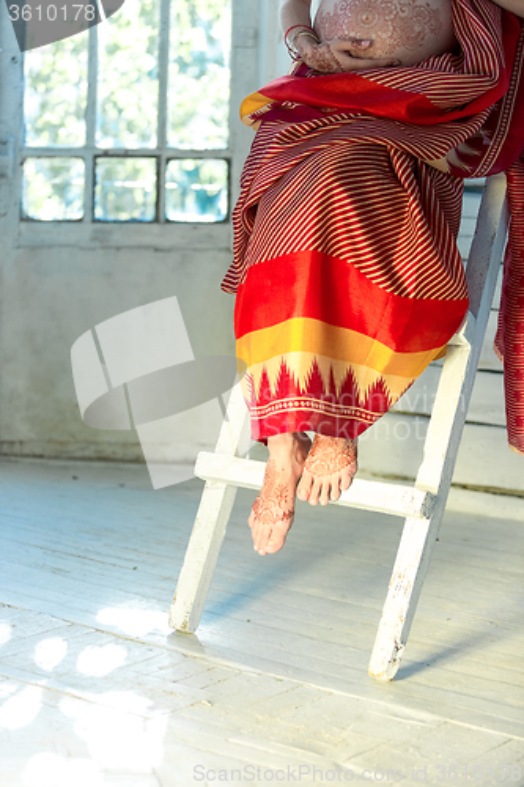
Please tell me the depth of the ladder rung at (353, 496) as seen from the camera. (in m) 2.44
Report the longest visible dimension of the ladder rung at (353, 496). (in m) 0.46
